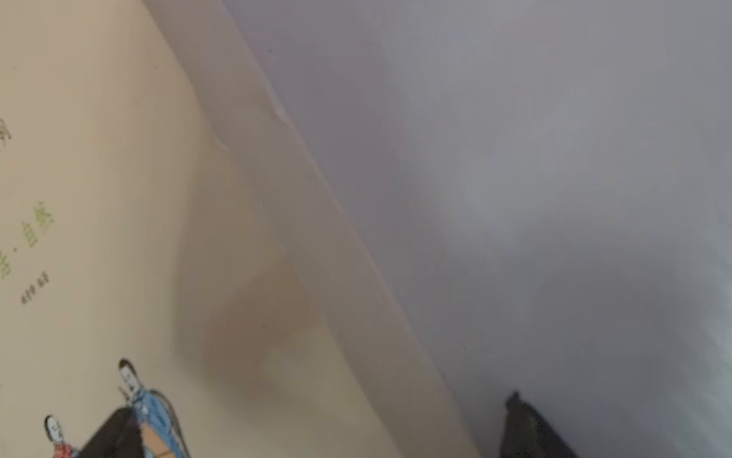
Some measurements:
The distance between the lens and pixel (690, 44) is 8.2 centimetres.
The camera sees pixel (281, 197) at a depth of 10.8 centimetres.
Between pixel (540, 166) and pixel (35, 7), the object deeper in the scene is pixel (35, 7).
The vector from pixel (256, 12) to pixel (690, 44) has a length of 7.4 centimetres.
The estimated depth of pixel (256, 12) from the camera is 10.2 centimetres.
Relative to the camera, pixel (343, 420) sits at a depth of 11.4 centimetres.
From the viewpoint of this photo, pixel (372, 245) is 10.7 centimetres away.
